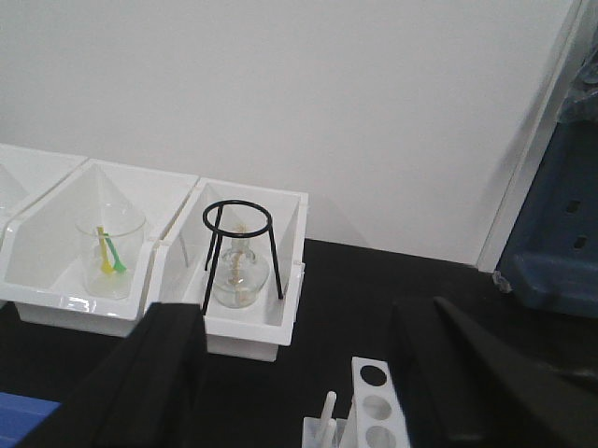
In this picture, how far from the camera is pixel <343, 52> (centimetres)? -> Close to 61.6 cm.
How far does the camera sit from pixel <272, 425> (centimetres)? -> Around 45.6 cm.
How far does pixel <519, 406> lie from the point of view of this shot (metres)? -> The camera is 0.072 m from pixel <519, 406>.
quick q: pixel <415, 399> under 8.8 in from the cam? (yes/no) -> Yes
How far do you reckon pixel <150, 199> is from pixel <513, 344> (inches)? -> They're about 20.9 in apart.
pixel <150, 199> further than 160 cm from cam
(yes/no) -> No
